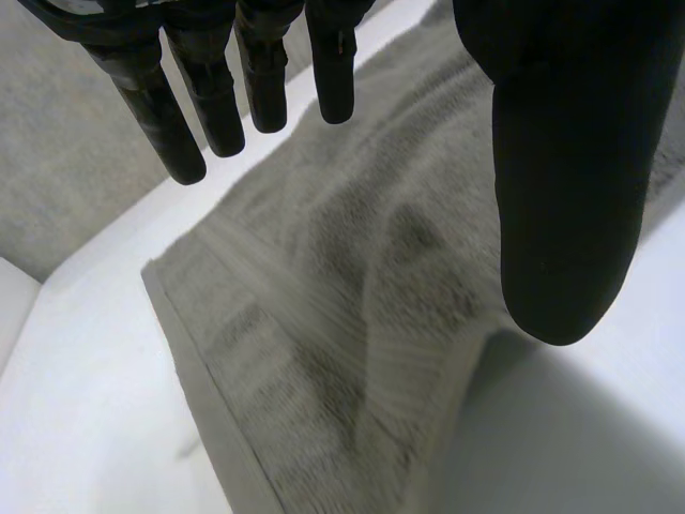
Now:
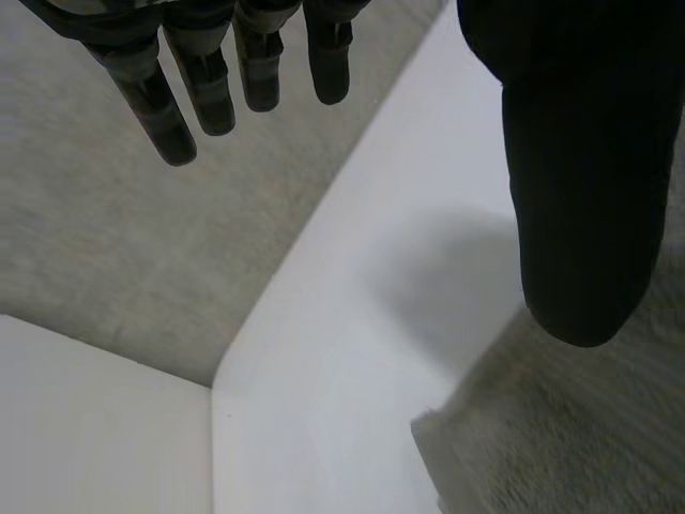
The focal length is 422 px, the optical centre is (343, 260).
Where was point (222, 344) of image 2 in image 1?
[64, 251]
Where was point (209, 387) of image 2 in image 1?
[41, 282]
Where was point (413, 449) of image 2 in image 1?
[152, 319]
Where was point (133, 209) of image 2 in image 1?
[17, 117]
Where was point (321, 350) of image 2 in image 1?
[132, 265]
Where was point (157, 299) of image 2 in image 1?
[16, 196]
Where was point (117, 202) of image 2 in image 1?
[3, 107]
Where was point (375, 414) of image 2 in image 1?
[143, 303]
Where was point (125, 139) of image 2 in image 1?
[27, 61]
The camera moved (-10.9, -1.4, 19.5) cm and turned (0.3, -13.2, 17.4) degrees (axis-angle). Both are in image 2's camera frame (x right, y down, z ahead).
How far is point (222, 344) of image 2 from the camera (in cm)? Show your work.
Match in image 1: (64, 251)
Lens distortion: small
Without the rotation = (64, 251) rotated by (-0.3, 13.2, -17.4) degrees = (195, 315)
Shift in y = 315 - 344 = -29 px
Pixels from centre = 315 - 260 = 55 px
Depth = (focal length × move down - pixels from centre × move ahead) / shift = (422 × (-1.4) - 55 × 19.5) / (-29) = (-590.8 - 1072.5) / (-29) = -1663.3 / (-29) = 57.4 cm
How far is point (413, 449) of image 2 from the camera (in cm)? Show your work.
Match in image 1: (152, 319)
Lens distortion: small
Without the rotation = (152, 319) rotated by (-0.3, 13.2, -17.4) degrees = (283, 354)
Shift in x = 283 - 413 = -130 px
Pixels from centre = 283 - 343 = -60 px
Depth = (focal length × move right - pixels from centre × move ahead) / shift = (422 × (-10.9) - (-60) × 19.5) / (-130) = (-4599.8 - (-1170)) / (-130) = -3429.8 / (-130) = 26.4 cm
